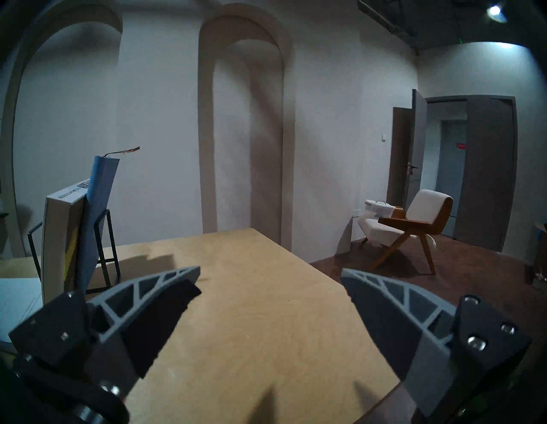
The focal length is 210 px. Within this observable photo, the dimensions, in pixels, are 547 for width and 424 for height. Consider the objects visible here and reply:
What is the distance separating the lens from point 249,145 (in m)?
1.73

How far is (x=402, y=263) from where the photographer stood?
2057 millimetres

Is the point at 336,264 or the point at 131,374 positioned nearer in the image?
the point at 131,374

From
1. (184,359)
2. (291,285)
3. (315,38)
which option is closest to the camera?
(184,359)

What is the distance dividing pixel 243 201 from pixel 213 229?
0.34 m

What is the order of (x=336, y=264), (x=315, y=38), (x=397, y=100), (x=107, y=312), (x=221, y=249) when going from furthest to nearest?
(x=397, y=100) → (x=336, y=264) → (x=315, y=38) → (x=221, y=249) → (x=107, y=312)

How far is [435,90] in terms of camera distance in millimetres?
2767

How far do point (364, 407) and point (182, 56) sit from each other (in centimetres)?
168.2

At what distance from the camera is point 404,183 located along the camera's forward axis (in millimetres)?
3045

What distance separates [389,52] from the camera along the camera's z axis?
2.47 meters

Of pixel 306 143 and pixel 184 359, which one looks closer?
pixel 184 359

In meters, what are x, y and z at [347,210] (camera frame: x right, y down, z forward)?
(0.848, -0.008, 2.256)

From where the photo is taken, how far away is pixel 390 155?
2.81 m

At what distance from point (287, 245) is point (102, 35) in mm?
2213

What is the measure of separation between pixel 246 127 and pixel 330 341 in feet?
5.53

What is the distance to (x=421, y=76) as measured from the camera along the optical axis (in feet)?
9.52

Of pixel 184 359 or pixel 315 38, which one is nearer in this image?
pixel 184 359

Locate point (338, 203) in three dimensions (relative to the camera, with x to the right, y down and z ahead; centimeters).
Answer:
(70.9, -8.4, 214.9)

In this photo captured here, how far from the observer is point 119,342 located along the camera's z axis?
0.200 ft

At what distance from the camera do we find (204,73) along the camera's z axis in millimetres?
1430

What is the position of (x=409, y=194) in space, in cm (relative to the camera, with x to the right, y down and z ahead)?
(198.6, -24.1, 280.6)

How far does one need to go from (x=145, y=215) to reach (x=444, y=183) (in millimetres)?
5537

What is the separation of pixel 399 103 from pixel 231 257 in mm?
3424
